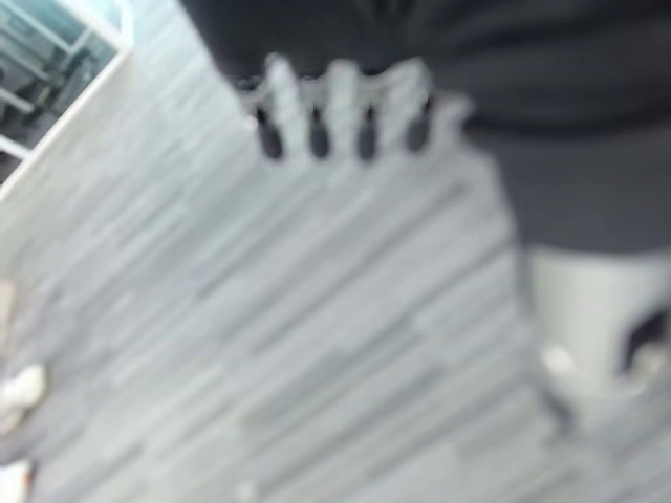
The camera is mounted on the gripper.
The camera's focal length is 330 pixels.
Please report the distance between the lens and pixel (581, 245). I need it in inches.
Around 3.4 in.
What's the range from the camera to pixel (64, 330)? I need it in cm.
Around 85.1 cm.
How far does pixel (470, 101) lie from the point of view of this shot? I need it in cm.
Around 7.7 cm.
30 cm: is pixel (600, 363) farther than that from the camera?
No.
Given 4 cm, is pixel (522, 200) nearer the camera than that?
No.
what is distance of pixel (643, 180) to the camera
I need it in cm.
Around 7.0 cm.
